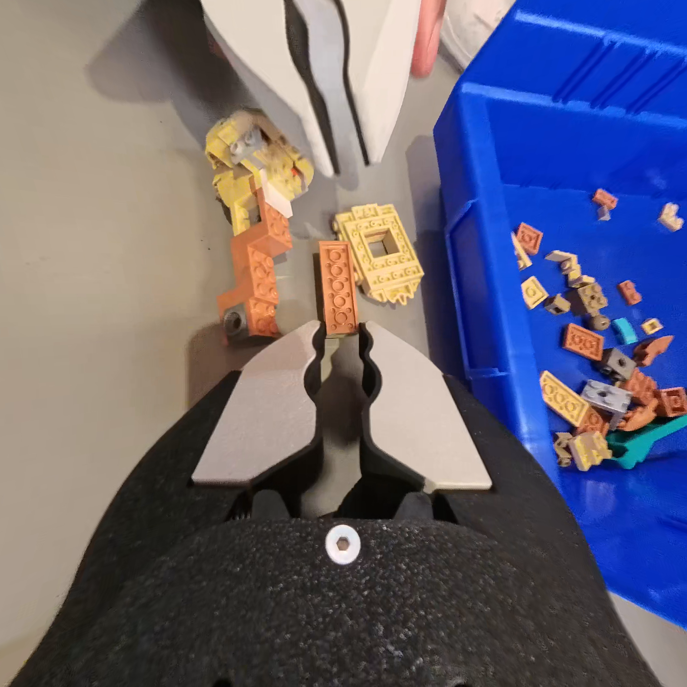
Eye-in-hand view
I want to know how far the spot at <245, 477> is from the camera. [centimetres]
6.4

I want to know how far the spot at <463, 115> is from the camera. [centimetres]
13.6

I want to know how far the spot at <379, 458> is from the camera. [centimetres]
6.9

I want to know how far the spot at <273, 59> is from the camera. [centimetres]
8.6

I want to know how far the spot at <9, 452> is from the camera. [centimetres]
11.8

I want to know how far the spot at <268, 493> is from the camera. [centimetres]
6.0

